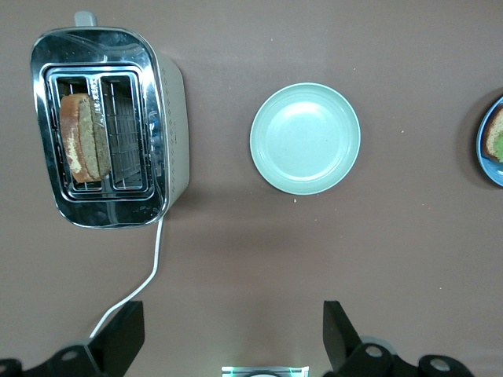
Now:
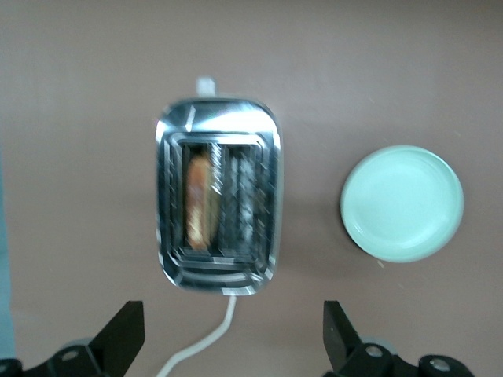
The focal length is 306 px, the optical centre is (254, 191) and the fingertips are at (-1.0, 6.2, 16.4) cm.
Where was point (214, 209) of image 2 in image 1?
[102, 144]
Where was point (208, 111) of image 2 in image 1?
[79, 42]
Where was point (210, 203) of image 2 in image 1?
[93, 136]
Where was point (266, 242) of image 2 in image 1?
[153, 170]
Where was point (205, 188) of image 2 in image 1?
[80, 120]
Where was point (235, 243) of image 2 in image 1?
[127, 176]
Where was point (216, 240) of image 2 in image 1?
[108, 174]
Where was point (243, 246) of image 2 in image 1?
[134, 178]
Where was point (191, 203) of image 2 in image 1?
[65, 134]
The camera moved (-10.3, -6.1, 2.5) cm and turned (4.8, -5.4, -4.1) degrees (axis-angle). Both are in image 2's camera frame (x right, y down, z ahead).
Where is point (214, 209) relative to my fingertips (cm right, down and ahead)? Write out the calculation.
Match in image 1: (102, 144)
Lens distortion: small
Corrected for the turn = (102, 144) rotated by (-4.8, 5.4, 4.1) degrees = (140, 162)
Shift in x = 140 - 214 = -74 px
Pixels from centre = 140 - 254 = -114 px
Depth = (focal length * move right - pixels from centre * move ahead) / shift = (306 * (-10.3) - (-114) * 2.5) / (-74) = (-3151.8 - (-285)) / (-74) = -2866.8 / (-74) = 38.7 cm
Right of the camera: about -4.9 cm
Down from the camera: about 2.2 cm
From the fingertips = (right, down, depth) - fingertips = (-4.9, 2.2, 38.7) - (-1.0, 6.2, 16.4) = (-3.9, -4.0, 22.3) cm
Between the fingers? no
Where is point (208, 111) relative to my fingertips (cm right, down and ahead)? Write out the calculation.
Match in image 1: (79, 42)
Lens distortion: small
Corrected for the turn = (79, 42) rotated by (-4.8, 5.4, 4.1) degrees = (130, 68)
Shift in x = 130 - 208 = -78 px
Pixels from centre = 130 - 254 = -124 px
Depth = (focal length * move right - pixels from centre * move ahead) / shift = (306 * (-10.3) - (-124) * 2.5) / (-78) = (-3151.8 - (-310)) / (-78) = -2841.8 / (-78) = 36.4 cm
Right of the camera: about -5.4 cm
Down from the camera: about -9.7 cm
From the fingertips = (right, down, depth) - fingertips = (-5.4, -9.7, 36.4) - (-1.0, 6.2, 16.4) = (-4.4, -15.9, 20.0) cm
Between the fingers? no
